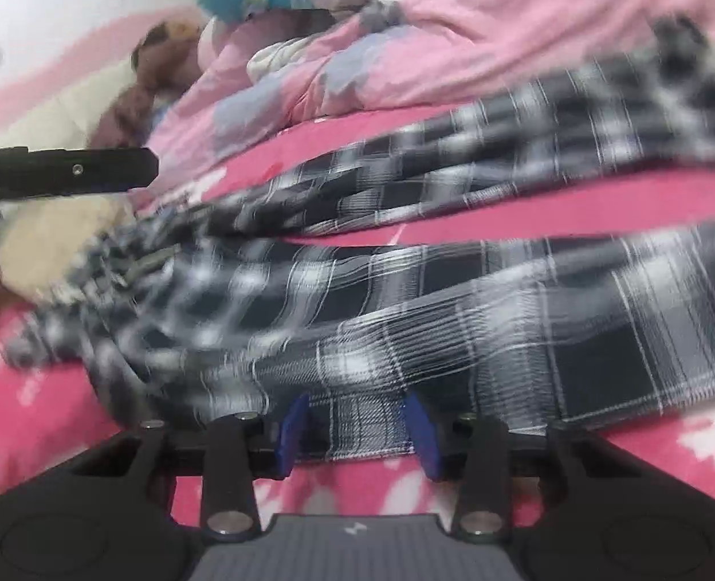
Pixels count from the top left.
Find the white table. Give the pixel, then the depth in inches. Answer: I don't see a white table.
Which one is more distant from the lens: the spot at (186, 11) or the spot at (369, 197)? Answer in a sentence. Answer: Between the spot at (186, 11) and the spot at (369, 197), the greater distance from the camera belongs to the spot at (186, 11).
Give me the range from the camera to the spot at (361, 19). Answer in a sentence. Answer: Relative to the camera, the spot at (361, 19) sits at a depth of 24.8 inches.
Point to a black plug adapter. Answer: I can't find the black plug adapter in this picture.
